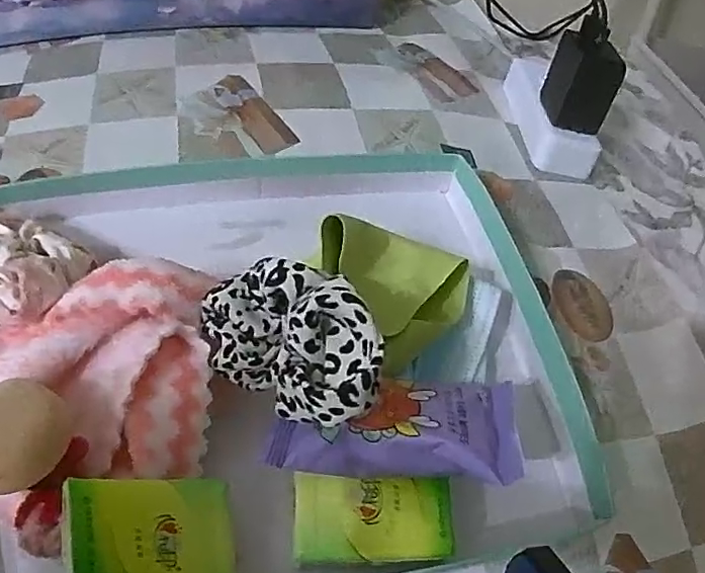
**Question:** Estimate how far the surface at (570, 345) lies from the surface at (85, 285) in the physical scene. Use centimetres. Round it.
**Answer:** 26

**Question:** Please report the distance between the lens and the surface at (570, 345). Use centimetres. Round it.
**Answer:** 34

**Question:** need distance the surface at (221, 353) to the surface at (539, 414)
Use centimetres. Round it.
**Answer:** 16

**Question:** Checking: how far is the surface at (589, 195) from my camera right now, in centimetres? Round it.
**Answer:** 43

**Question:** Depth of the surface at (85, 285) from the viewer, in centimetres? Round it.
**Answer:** 25

